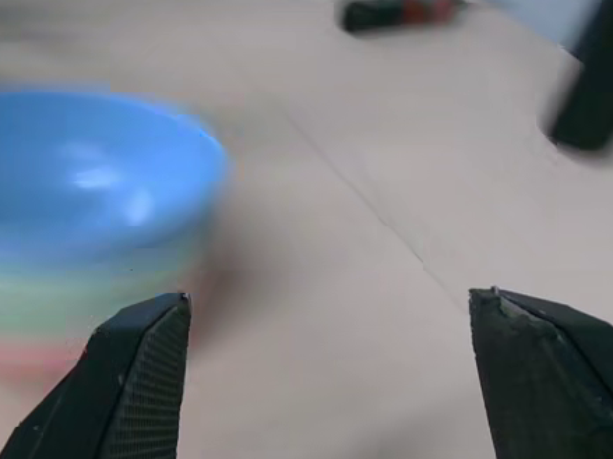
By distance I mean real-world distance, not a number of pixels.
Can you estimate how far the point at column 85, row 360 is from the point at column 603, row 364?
0.07m or so.
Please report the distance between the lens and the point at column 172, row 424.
Around 0.08m.
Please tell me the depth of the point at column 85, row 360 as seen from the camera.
Around 0.07m.
